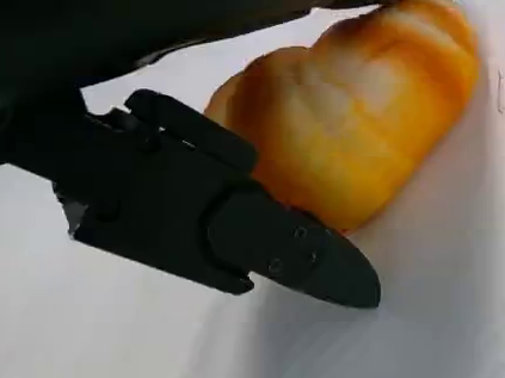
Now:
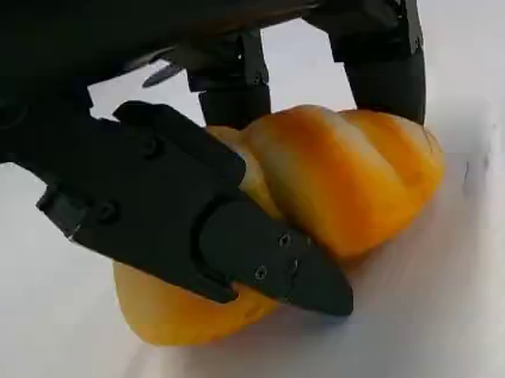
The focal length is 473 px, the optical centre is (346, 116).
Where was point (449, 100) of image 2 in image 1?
[475, 0]
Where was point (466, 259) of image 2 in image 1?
out of view
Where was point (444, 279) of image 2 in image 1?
[485, 199]
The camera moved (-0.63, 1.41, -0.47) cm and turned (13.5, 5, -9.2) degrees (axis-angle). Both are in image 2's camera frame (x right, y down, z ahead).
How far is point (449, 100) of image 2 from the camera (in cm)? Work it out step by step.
In image 1: (475, 0)
Lens distortion: small
Corrected for the turn = (475, 0) rotated by (-13.5, -5, 9.2) degrees = (436, 132)
Parallax in y = 132 - 100 = 32 px
Pixels from centre = 132 - 116 = 16 px
Depth = (focal length · move down - pixels from centre · move ahead) / parallax = (473 · 1.41 - 16 · (-0.47)) / 32 = (666.93 - (-7.52)) / 32 = 674.45 / 32 = 21.1 cm
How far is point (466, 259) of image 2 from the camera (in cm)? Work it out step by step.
In image 1: out of view, so can't triangulate
Estimated depth ≈ 13.7 cm
